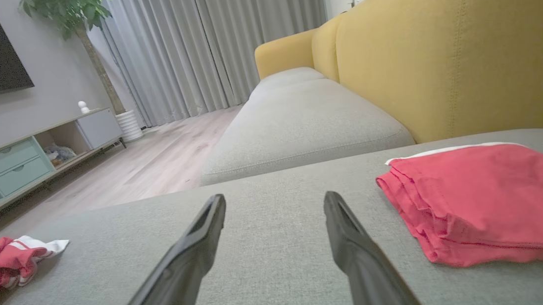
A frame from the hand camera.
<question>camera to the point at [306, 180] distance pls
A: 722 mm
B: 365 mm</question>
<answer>B</answer>
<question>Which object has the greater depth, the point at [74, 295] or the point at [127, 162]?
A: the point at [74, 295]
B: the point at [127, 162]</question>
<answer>B</answer>
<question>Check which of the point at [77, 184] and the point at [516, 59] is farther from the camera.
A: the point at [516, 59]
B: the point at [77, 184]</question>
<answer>B</answer>
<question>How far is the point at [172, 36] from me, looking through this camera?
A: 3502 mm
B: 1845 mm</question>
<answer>A</answer>
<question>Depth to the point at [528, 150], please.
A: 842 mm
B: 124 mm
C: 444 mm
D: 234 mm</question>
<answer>D</answer>
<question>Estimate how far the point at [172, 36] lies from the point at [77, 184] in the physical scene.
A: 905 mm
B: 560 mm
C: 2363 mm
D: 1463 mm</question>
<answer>C</answer>
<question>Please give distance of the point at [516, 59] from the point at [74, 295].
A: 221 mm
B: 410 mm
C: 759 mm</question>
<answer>C</answer>
